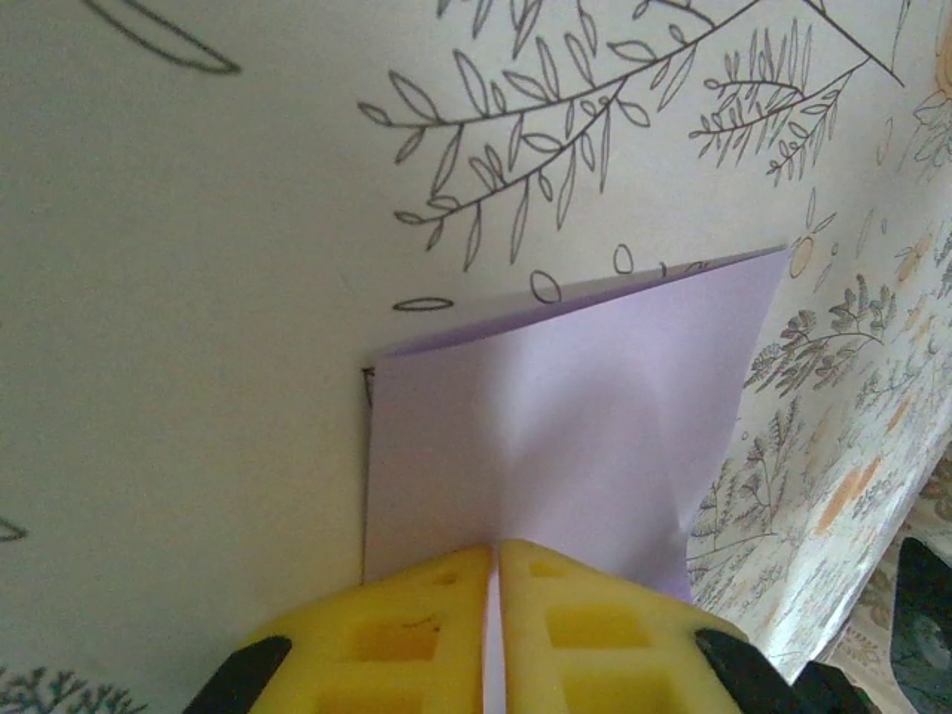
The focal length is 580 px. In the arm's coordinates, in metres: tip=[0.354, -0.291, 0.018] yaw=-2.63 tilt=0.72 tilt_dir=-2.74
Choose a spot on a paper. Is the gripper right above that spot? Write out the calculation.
Paper: at (582, 432)
Going straight down, the gripper lands at: (487, 565)
Error right in the image ≈ 0.021 m
Error up in the image ≈ 0.017 m
Image right, in the arm's axes = (cos(yaw), sin(yaw)) = (cos(-2.63), sin(-2.63)) = (-0.872, -0.490)
Image up, in the arm's axes = (-sin(yaw), cos(yaw)) = (0.490, -0.872)
Move = error right × image right + error up × image up = 0.021 × (-0.872, -0.490) + 0.017 × (0.490, -0.872) = (-0.010, -0.025) m
Goal = tip + move = (0.354, -0.291) + (-0.010, -0.025) = (0.344, -0.316) m
Distance to move = √((-0.010)² + (-0.025)²) = 0.027 m
Lined up (within 0.02 m)? 0.027 ≥ 0.02, so no
